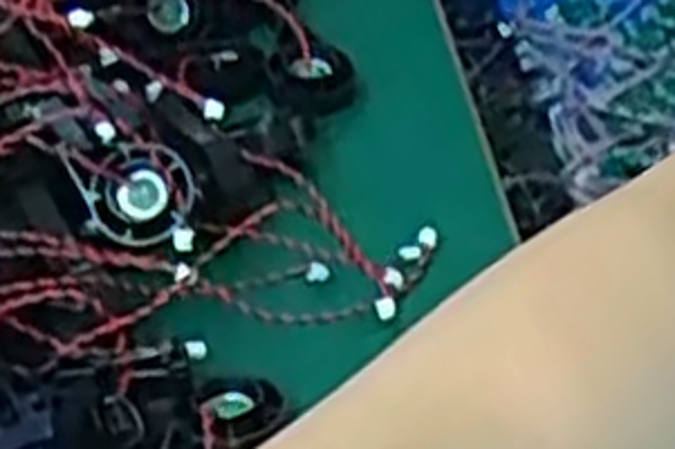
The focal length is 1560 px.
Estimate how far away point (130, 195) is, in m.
0.441
